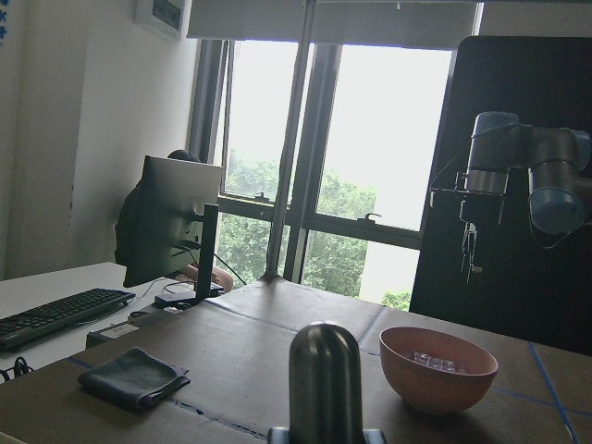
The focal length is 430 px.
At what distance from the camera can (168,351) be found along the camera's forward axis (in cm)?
79.3

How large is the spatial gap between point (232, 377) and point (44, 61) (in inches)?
82.30

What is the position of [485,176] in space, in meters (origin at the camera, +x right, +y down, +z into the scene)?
(0.348, -0.089, 0.794)

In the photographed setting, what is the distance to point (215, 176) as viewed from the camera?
1.429m

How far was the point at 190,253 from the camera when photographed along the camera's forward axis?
130.9cm

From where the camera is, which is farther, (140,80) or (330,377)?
(140,80)

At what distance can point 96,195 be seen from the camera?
7.534 feet

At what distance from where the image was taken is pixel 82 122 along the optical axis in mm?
2127

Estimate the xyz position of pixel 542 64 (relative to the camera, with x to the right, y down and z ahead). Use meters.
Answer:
(1.144, -0.746, 1.994)

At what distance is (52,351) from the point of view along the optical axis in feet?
3.047

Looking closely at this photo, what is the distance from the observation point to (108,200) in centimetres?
239.1

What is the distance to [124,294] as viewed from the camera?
127.0 centimetres

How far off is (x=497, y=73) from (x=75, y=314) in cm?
203.7

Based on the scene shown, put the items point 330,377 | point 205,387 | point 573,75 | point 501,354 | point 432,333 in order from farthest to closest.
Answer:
point 573,75 > point 501,354 > point 432,333 > point 205,387 > point 330,377

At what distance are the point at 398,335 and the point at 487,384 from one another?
0.630 feet

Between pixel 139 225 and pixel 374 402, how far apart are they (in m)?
0.637

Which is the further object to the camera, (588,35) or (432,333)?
(588,35)

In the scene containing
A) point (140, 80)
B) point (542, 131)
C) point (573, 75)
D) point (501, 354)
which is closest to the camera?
point (542, 131)

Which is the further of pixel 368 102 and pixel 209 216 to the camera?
pixel 368 102

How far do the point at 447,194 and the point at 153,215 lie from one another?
67.1 centimetres

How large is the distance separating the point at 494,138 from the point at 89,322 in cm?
103.0

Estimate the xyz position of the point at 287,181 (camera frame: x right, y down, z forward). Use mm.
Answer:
(-30, -137, 1377)

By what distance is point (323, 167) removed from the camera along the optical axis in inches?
110.44
